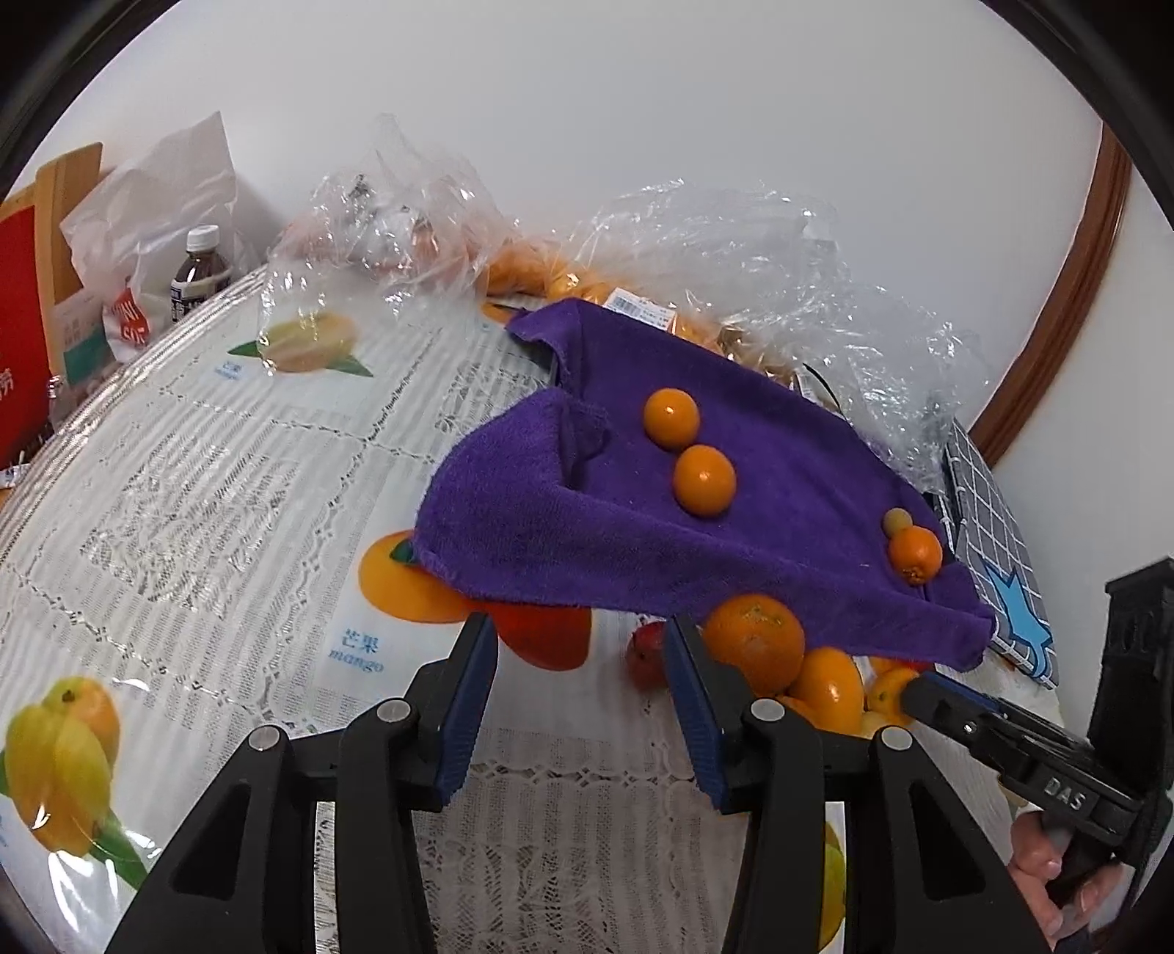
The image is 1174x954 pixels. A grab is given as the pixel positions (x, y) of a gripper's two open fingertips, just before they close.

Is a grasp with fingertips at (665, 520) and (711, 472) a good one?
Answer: Yes

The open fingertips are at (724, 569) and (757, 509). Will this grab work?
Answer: No

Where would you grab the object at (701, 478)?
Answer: [[649, 464], [737, 528]]

